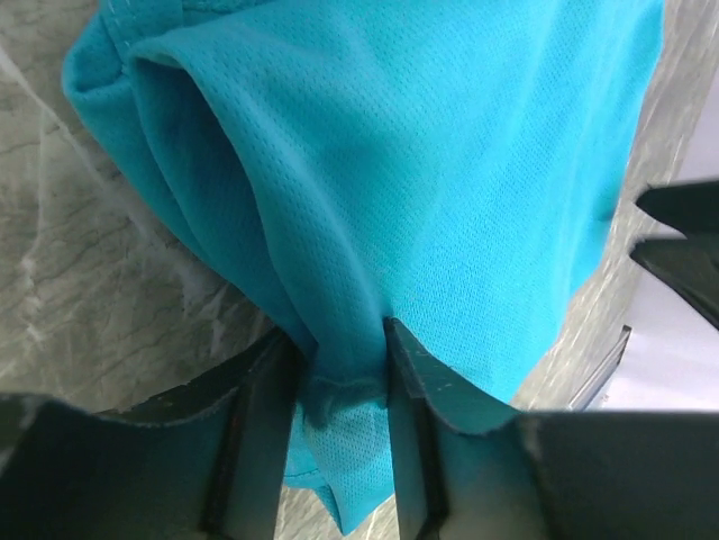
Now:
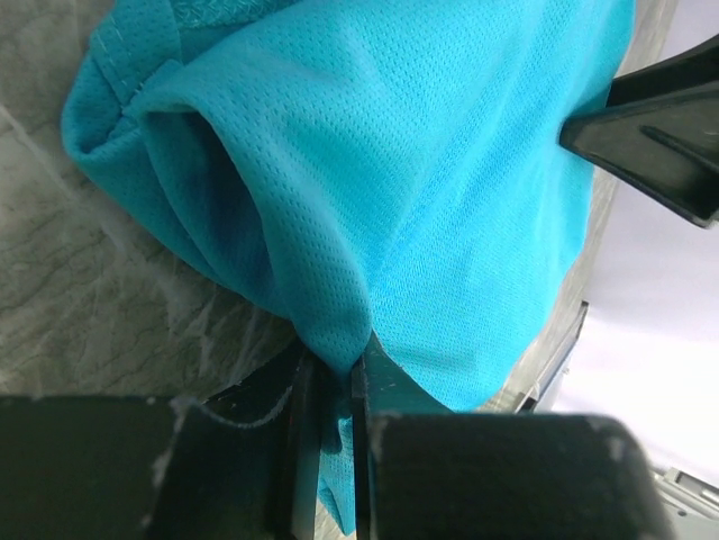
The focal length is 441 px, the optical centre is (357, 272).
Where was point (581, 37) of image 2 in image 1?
[603, 55]
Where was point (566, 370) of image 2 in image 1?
[605, 397]
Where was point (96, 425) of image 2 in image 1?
on the gripper
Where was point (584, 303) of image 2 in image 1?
[626, 327]
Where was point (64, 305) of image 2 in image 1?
[93, 280]
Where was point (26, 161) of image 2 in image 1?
[68, 155]
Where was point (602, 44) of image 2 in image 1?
[630, 61]
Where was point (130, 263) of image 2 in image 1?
[152, 248]
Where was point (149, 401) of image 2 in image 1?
on the gripper
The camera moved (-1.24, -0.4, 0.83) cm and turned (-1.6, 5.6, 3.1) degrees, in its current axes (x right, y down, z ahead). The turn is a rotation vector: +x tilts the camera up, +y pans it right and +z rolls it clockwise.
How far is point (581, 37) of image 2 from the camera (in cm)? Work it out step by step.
Match in image 1: (603, 55)
Lens distortion: small
With the camera's turn undone = (603, 55) rotated by (1.6, -5.6, -3.1) degrees = (541, 39)
Disparity in x = 541 - 581 = -40 px
Pixels from centre = 541 - 357 = 184 px
Depth = (focal length * move right - pixels from centre * move ahead) / disparity = (441 * (-1.24) - 184 * 0.83) / (-40) = (-546.84 - 152.72) / (-40) = -699.56 / (-40) = 17.5 cm
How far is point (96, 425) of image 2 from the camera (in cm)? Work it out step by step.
Match in image 1: it moves with the camera, so can't triangulate
Estimated depth ≈ 3.2 cm
